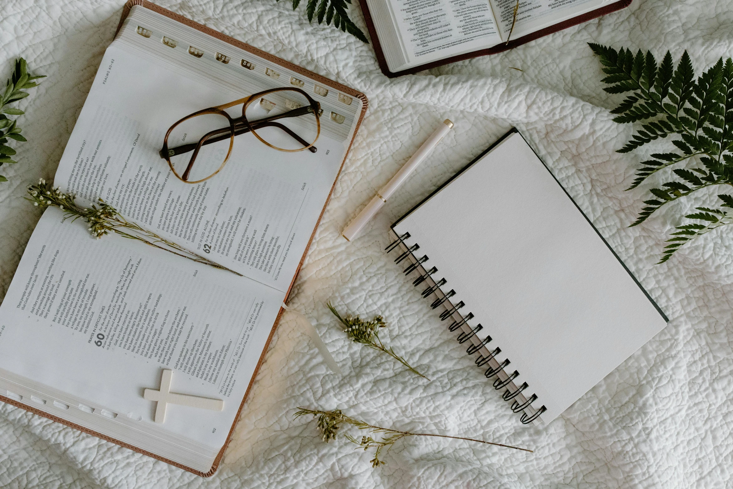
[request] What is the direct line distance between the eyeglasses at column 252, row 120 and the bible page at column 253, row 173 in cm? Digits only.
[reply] 4.4
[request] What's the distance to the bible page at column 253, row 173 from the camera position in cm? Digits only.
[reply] 47.7
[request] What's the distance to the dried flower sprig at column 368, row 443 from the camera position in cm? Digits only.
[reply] 49.6
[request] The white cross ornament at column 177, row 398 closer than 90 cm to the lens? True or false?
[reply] true
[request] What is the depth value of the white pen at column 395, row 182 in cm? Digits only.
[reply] 49.4
